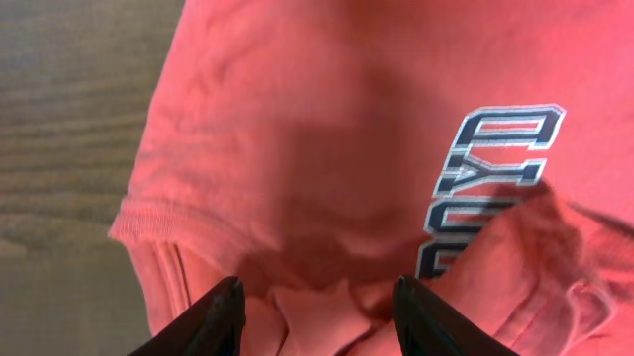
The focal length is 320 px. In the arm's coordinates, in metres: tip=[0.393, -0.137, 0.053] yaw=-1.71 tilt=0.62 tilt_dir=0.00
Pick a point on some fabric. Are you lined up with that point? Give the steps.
Fabric: at (381, 133)
Spot straight below the gripper: (329, 268)
Offset right in the image ≈ 0.025 m
Offset up in the image ≈ 0.065 m
Image right, in the arm's axes = (cos(yaw), sin(yaw)) = (cos(-1.71), sin(-1.71)) = (-0.139, -0.990)
Image up, in the arm's axes = (-sin(yaw), cos(yaw)) = (0.990, -0.139)
Move = offset right × image right + offset up × image up = 0.025 × (-0.139, -0.990) + 0.065 × (0.990, -0.139) = (0.061, -0.034) m
New position = tip + move = (0.393, -0.137) + (0.061, -0.034) = (0.454, -0.171) m
Distance to move = √(0.061² + (-0.034)²) = 0.070 m
Lined up (within 0.02 m)? 0.070 ≥ 0.02, so no
